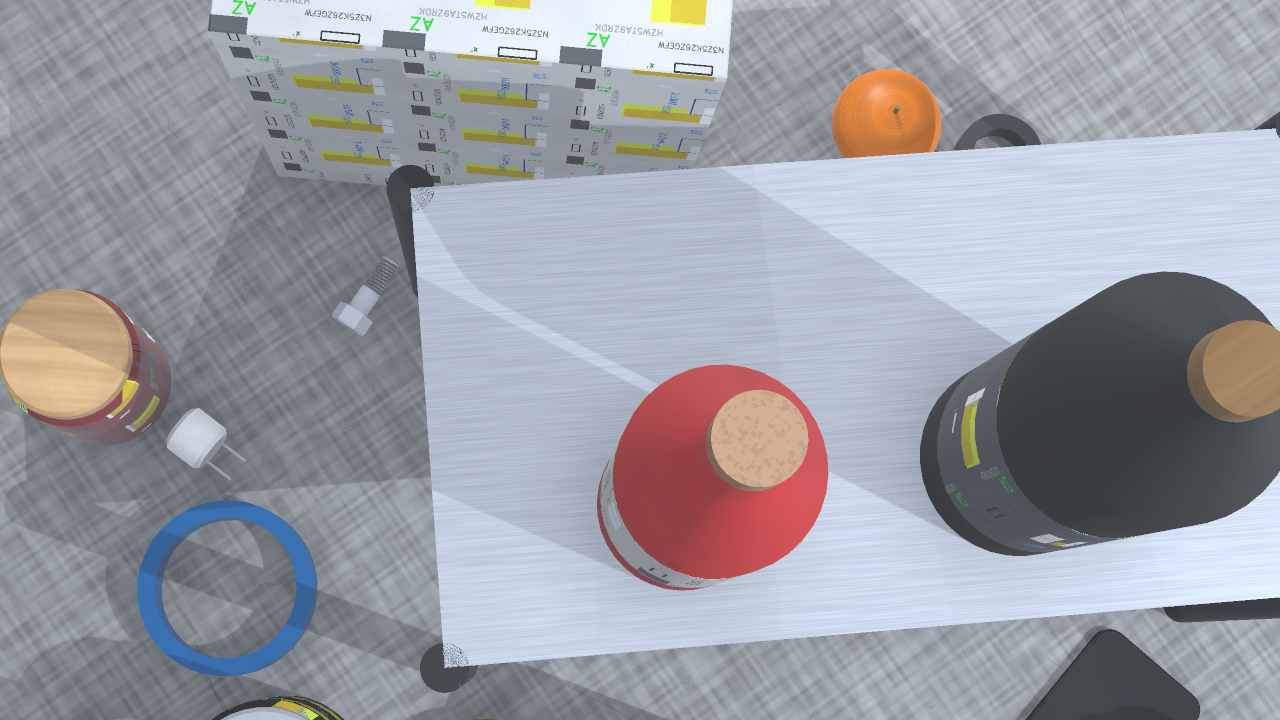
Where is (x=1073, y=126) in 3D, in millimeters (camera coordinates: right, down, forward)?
(252, -136, 1264)

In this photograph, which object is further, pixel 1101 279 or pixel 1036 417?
pixel 1101 279

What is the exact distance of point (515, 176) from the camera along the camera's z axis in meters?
1.185

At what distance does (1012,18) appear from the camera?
127.0 centimetres

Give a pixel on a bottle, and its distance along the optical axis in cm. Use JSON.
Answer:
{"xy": [1111, 421], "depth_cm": 71.8}

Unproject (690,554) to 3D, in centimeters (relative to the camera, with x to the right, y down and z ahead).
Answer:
(1.8, 6.8, 76.5)

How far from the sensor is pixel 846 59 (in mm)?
1261

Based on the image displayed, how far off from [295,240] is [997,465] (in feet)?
1.734

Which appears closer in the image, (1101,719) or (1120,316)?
(1120,316)

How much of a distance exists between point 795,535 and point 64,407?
463 millimetres

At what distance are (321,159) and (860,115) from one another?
0.297 metres

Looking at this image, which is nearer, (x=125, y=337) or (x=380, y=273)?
(x=125, y=337)

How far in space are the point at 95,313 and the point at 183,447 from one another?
0.401 ft

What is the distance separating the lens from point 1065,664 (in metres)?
1.222

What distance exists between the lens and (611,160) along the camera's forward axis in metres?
1.130

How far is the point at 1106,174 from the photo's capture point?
0.996 m

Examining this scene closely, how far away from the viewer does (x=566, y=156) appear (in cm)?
112.8

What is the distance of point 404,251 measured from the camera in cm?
109.1
